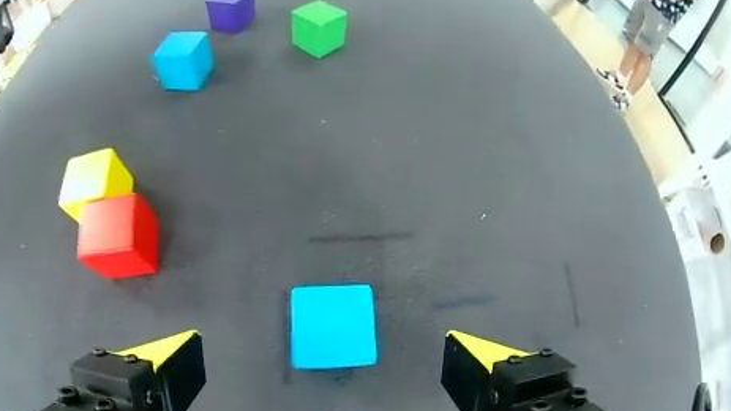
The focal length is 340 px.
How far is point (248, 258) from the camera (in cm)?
15.5
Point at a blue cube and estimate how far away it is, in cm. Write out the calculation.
Pixel: (333, 323)
Edges: (289, 327), (376, 327)
Apparent size = 376 - 289 = 87 px
Physical size ~ 3.1 cm
Distance = focal length * physical size / apparent size = 340 * 3.1 / 87 = 12.1 cm
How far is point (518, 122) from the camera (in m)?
0.214
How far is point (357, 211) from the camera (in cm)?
17.1
